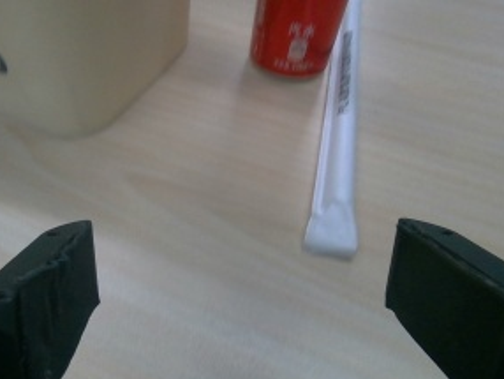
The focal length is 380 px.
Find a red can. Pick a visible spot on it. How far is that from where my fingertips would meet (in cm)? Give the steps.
Where the fingertips would meet: at (237, 233), depth: about 11.2 cm
Red can: at (296, 23), depth: about 22.9 cm
Forward = object depth - fingertip depth = 22.9 - 11.2 = 11.7 cm
Right of the fingertips: about 4.5 cm
Down from the fingertips: about -11.9 cm
Distance = sqrt(forward^2 + right^2 + down^2) = sqrt(11.7^2 + 4.5^2 + (-11.9)^2) = 17.3 cm
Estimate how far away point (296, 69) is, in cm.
25.3
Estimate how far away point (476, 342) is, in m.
0.068
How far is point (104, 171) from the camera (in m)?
0.212
